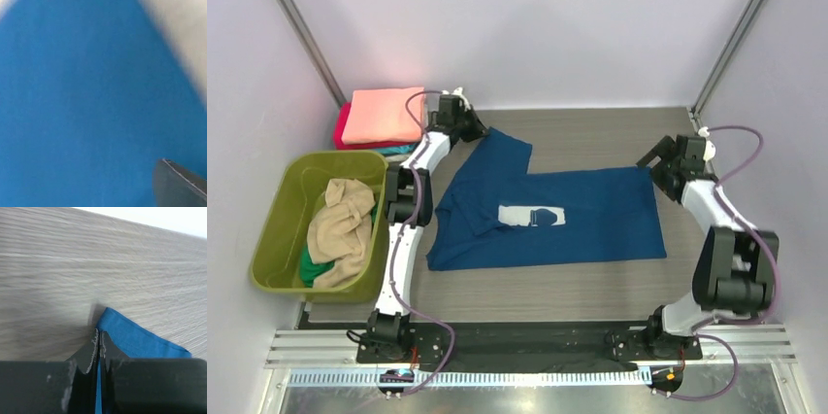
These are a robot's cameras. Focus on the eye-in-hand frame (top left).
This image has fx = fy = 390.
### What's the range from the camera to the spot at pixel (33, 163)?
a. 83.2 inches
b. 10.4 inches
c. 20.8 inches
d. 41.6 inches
b. 10.4 inches

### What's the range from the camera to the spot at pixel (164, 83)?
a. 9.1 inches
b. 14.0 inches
a. 9.1 inches

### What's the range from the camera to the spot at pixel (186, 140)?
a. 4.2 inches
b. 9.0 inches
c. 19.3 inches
b. 9.0 inches

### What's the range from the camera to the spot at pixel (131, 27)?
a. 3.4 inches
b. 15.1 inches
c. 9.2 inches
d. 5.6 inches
c. 9.2 inches

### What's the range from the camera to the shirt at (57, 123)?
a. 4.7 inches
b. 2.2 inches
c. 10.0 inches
c. 10.0 inches

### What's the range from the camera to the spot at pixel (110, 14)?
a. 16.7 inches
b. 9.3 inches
b. 9.3 inches

